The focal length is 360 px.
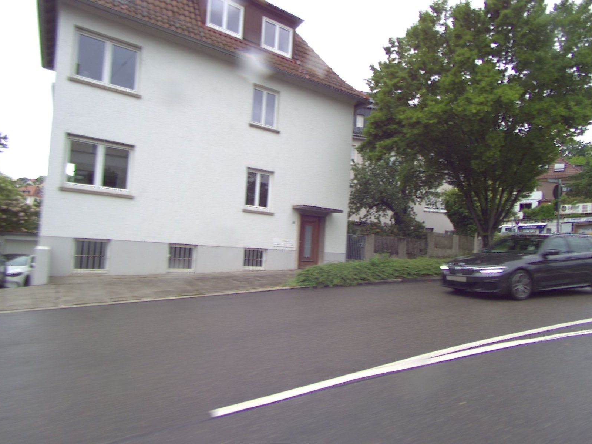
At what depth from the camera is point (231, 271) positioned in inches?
483

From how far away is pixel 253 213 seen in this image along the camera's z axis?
13367 mm

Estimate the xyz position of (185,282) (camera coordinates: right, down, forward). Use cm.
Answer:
(-299, 158, 975)

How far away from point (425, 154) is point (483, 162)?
14.5ft

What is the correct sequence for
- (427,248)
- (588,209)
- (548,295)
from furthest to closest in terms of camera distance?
(588,209)
(427,248)
(548,295)

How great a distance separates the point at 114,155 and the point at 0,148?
25.2m

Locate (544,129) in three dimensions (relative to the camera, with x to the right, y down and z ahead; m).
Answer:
(7.66, -2.74, 11.57)

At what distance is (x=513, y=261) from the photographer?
8537 millimetres

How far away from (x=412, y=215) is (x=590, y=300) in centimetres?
1592

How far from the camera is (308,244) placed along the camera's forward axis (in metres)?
15.0

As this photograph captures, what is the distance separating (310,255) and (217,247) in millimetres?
4149

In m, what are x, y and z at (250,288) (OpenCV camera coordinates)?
(-1.21, 1.69, 9.51)

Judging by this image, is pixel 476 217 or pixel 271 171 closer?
pixel 271 171

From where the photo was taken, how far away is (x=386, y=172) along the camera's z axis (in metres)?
23.5

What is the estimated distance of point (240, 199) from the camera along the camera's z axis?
13.0 metres

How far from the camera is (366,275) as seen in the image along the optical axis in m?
11.5

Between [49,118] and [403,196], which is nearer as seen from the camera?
[49,118]

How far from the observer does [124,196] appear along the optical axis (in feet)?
35.6

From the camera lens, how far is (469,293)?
29.2 ft

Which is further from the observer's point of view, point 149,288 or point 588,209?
point 588,209

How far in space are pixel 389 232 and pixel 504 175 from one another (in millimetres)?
5604

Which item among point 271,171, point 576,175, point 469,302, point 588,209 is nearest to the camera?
point 469,302

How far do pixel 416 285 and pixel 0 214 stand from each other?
662 inches
